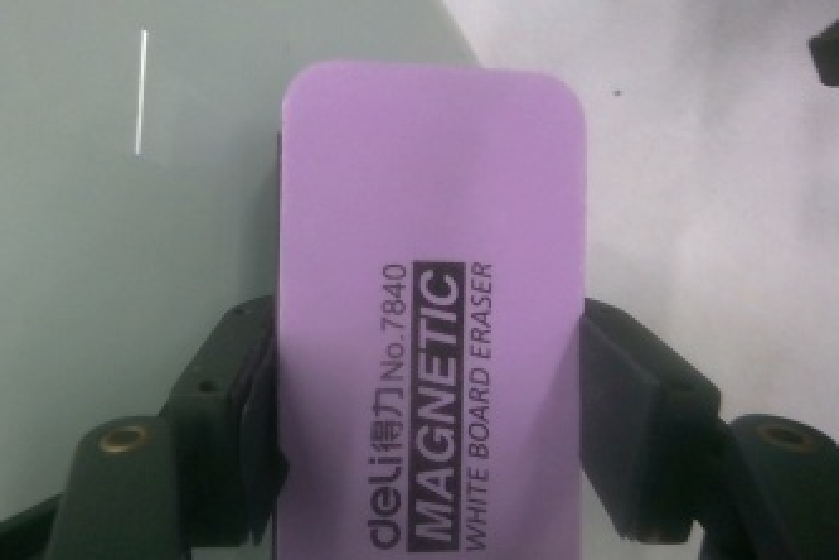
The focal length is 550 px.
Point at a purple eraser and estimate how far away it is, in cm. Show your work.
Position in the image: (432, 220)
Edge pixels: (278, 333), (575, 336)
Apparent span = √((575 − 278)² + (336 − 333)²) = 297 px
Real span ≈ 4.4 cm
Distance = focal length × real span / apparent span = 550 × 4.4 / 297 = 8.1 cm
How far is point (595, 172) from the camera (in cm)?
22.2
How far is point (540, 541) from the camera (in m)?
0.080
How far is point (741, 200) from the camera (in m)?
0.199
